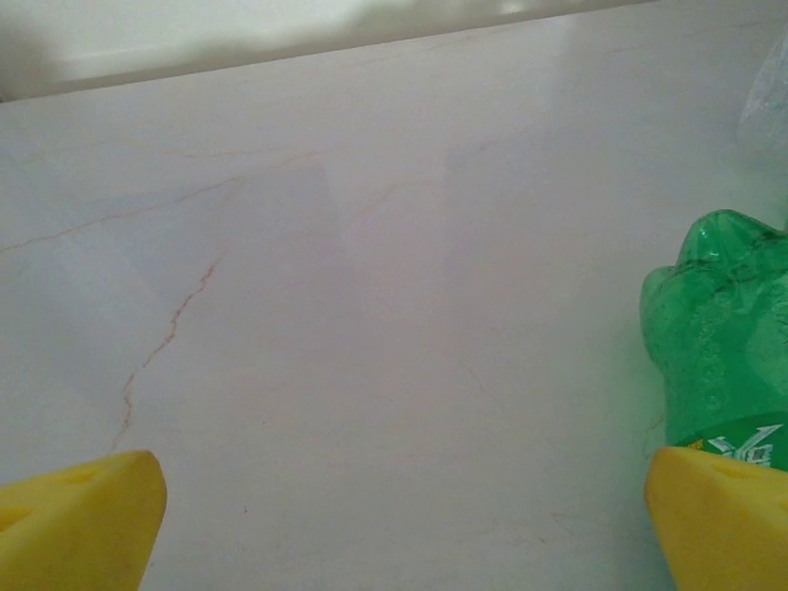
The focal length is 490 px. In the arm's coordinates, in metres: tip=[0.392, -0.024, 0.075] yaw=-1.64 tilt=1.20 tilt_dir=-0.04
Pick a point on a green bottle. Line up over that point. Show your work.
Green bottle: pixel (712, 308)
Where the gripper would land: (420, 559)
Gap right in the image ≈ 0.080 m
Gap up in the image ≈ 0.045 m
Image right, in the arm's axes = (cos(yaw), sin(yaw)) = (cos(-1.64), sin(-1.64)) = (-0.069, -0.998)
Image up, in the arm's axes = (-sin(yaw), cos(yaw)) = (0.998, -0.069)
Move = gap right * image right + gap up * image up = 0.080 * (-0.069, -0.998) + 0.045 * (0.998, -0.069) = (0.039, -0.083) m
Goal = tip + move = (0.392, -0.024) + (0.039, -0.083) = (0.431, -0.107) m
Distance to move = sqrt(0.039^2 + (-0.083)^2) = 0.092 m
Lined up before moving (within 0.02 m)? 0.092 >= 0.02, so no
